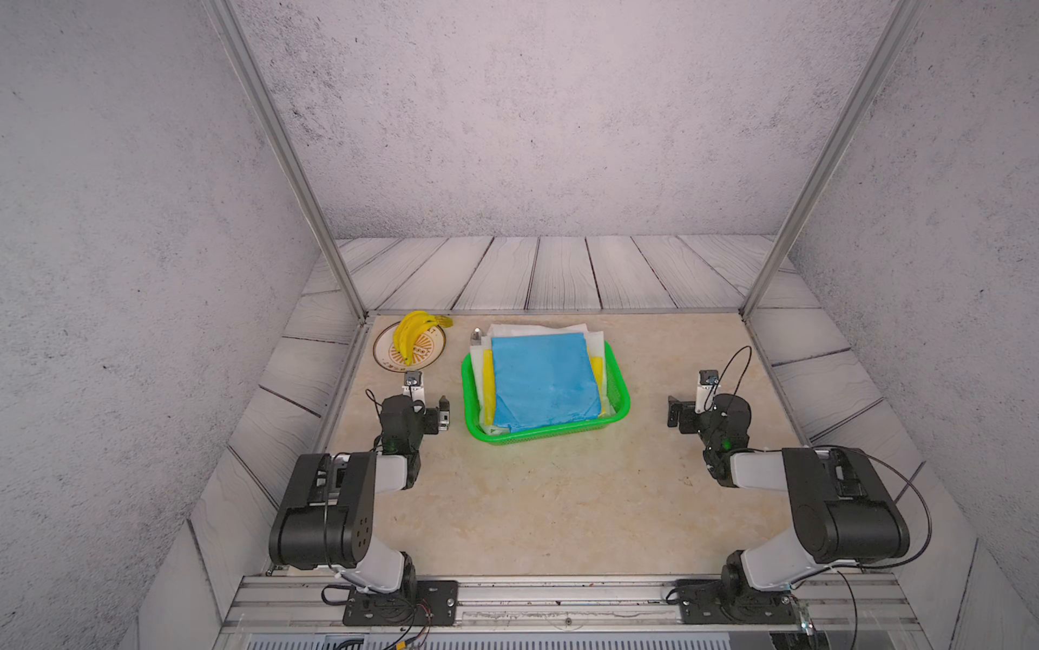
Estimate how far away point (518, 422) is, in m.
0.870
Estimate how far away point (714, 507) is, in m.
0.862
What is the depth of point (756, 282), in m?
1.179
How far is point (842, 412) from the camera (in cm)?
89.8
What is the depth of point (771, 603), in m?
0.680
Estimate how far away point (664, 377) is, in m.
1.084
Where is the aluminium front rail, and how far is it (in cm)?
(645, 611), 74.2 cm
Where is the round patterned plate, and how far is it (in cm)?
(429, 347), 114.6 cm
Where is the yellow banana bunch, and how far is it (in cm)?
(412, 324), 112.4 cm
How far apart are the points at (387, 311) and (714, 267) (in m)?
0.983
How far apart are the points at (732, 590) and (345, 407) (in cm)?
92.1
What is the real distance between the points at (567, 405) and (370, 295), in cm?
70.7
